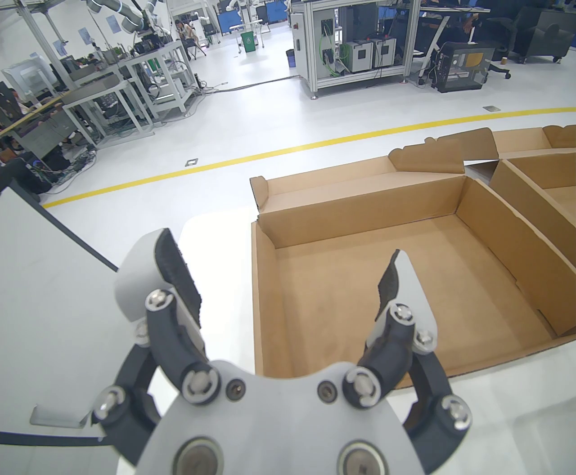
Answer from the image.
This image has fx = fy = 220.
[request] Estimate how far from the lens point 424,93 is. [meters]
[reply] 2.30
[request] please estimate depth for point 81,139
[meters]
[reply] 3.27
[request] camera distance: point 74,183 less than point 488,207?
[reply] nope
